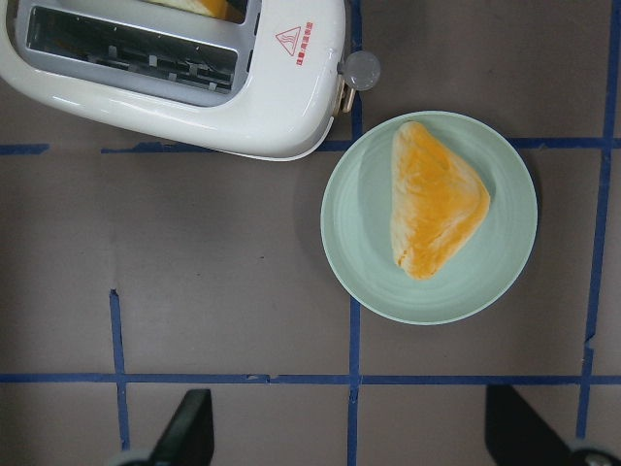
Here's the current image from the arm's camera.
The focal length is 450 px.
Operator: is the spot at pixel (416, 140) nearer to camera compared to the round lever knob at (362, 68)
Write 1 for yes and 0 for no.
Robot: 0
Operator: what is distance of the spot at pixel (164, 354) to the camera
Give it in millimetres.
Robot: 467 millimetres from the camera.
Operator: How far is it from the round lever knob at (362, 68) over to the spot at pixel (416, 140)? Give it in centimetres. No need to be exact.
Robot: I get 13 centimetres.
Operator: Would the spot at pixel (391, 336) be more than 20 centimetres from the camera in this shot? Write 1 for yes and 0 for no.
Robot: 1
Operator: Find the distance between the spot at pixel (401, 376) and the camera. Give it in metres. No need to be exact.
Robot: The depth is 0.46 metres.
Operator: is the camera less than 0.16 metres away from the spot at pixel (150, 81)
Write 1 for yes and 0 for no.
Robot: 0
